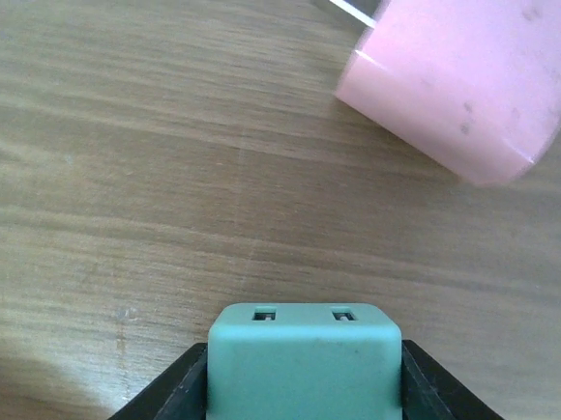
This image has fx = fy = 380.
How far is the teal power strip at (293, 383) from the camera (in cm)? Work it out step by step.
Actual size ≈ 4.0 cm
Edge pixels: (208, 383), (399, 383)
Size in pixels = 399 - 208 = 191 px
Distance = focal length * actual size / size in pixels = 380 * 4.0 / 191 = 8.0 cm
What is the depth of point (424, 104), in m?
0.075
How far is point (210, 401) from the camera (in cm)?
7.7
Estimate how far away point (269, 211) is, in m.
0.098
